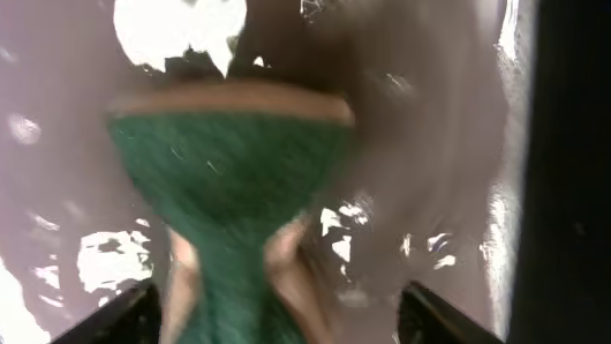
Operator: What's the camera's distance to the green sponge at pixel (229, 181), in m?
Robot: 0.079 metres
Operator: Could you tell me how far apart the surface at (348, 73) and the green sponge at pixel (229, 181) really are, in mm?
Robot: 45 millimetres
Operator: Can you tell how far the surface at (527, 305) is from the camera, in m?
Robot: 0.123 metres
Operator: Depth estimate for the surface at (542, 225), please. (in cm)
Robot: 10.9 centimetres
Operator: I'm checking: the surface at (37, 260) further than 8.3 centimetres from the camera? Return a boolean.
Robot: true
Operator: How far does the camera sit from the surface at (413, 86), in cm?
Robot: 10.2 centimetres
